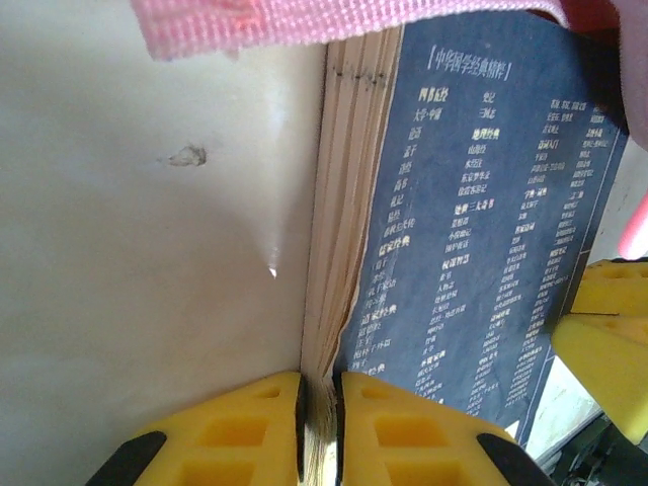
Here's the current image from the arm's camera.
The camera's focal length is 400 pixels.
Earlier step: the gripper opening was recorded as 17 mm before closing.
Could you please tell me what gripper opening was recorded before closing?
17 mm

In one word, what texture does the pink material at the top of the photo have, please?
Woven

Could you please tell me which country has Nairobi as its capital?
Kenya

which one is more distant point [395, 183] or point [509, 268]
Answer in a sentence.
From the camera's viewpoint, the farther of point [395, 183] and point [509, 268] is point [509, 268].

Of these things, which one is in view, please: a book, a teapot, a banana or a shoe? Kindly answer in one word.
Book

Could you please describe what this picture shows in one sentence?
Yellow and black gripper fingers are around the page edges of a worn book with a dark blue cover printed with columns of Chinese text, with pink woven fabric along the top.

